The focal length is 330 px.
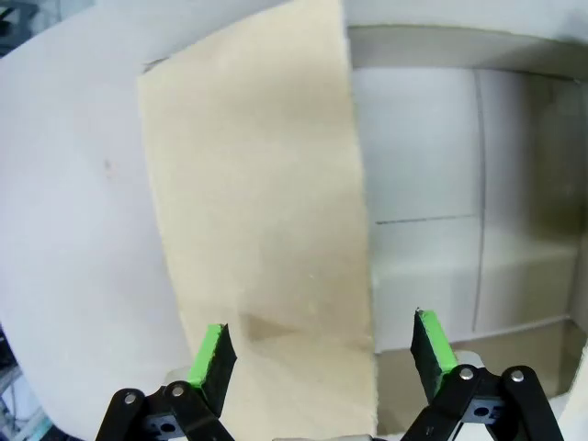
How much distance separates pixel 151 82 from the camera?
0.15 meters

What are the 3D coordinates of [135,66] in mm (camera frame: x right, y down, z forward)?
(-145, -146, 258)

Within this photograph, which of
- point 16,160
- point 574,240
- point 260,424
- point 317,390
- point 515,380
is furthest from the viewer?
point 16,160

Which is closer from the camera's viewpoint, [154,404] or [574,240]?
[154,404]

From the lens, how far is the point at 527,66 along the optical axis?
204 millimetres

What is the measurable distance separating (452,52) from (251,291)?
208 millimetres

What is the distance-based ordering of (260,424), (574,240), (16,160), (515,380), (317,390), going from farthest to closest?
(16,160) → (574,240) → (260,424) → (317,390) → (515,380)

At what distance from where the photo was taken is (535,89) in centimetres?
22.4

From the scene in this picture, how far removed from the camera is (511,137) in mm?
238

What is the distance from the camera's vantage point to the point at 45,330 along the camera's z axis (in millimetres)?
348

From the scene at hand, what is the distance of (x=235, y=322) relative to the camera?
15.8 centimetres

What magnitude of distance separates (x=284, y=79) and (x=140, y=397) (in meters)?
0.12

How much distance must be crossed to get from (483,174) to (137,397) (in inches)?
11.12

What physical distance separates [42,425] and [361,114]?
80.15 inches

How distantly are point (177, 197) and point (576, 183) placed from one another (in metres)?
0.34

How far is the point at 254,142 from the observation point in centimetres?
12.3

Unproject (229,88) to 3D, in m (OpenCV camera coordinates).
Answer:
(-0.026, -0.055, 0.124)

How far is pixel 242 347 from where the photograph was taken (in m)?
0.16

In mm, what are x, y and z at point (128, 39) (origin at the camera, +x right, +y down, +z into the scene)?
(-156, -175, 251)

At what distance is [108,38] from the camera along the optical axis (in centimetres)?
25.2

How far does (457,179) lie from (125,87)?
306mm

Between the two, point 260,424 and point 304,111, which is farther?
point 260,424

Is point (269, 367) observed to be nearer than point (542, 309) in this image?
Yes
